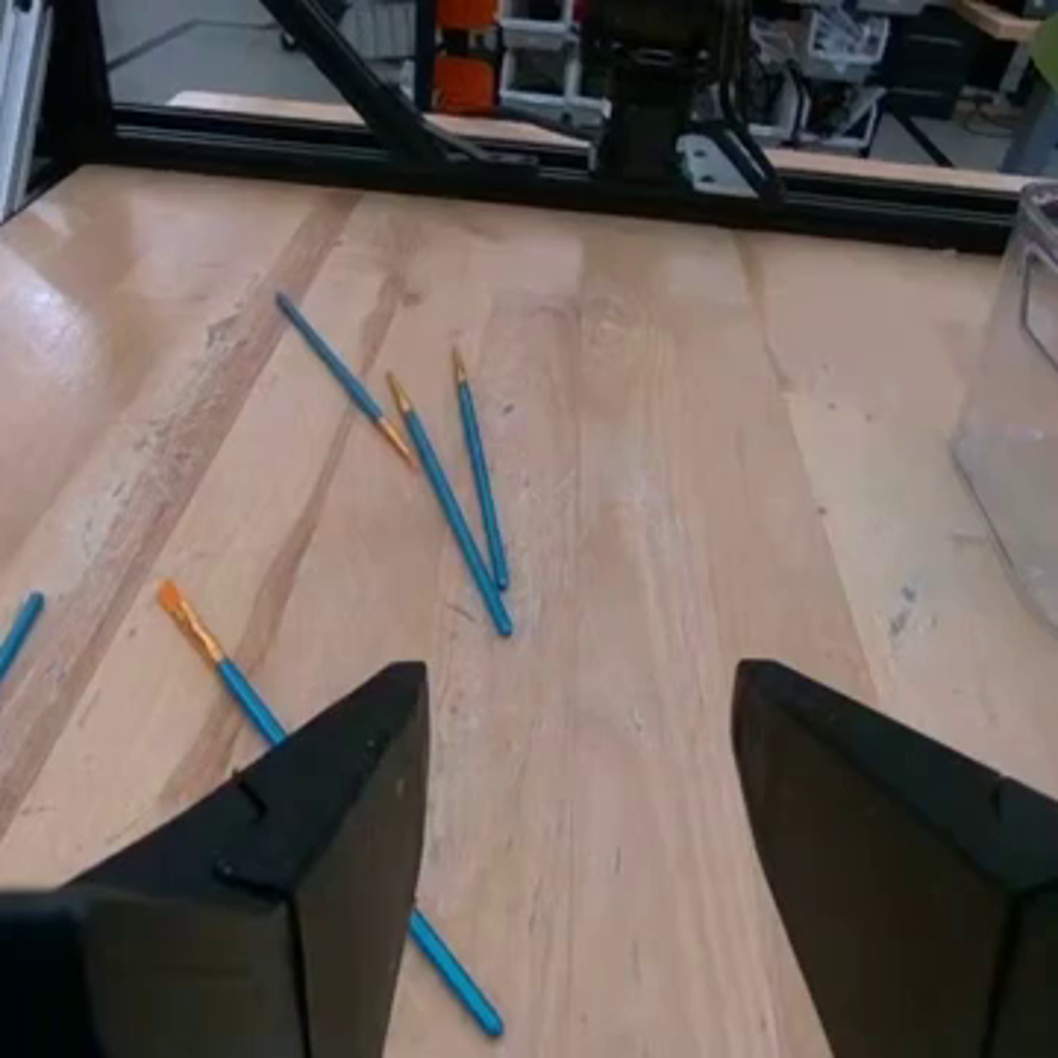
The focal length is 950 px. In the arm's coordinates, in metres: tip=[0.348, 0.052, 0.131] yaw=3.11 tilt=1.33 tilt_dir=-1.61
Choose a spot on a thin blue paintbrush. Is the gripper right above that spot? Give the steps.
Thin blue paintbrush: pixel (171, 598)
Where the gripper would land: below the picture
Error right in the picture ≈ -0.107 m
Error up in the picture ≈ 0.159 m
Picture right, in the arm's axes = (cos(yaw), sin(yaw)) = (cos(3.11), sin(3.11)) = (-1.000, 0.032)
Picture up, in the arm's axes = (-sin(yaw), cos(yaw)) = (-0.032, -1.000)
Move = error right × picture right + error up × picture up = -0.107 × (-1.000, 0.032) + 0.159 × (-0.032, -1.000) = (0.102, -0.162) m
Goal = tip + move = (0.348, 0.052) + (0.102, -0.162) = (0.450, -0.110) m
Length of the move = √(0.102² + (-0.162)²) = 0.191 m
Lined up (within 0.02 m)? 0.191 ≥ 0.02, so no
